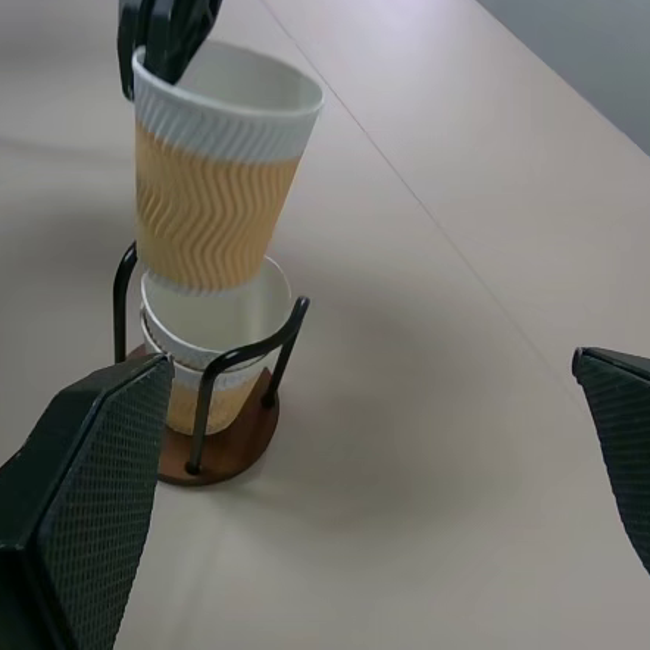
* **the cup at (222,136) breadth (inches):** 2.3
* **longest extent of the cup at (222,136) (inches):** 3.8
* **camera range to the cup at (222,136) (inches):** 7.5
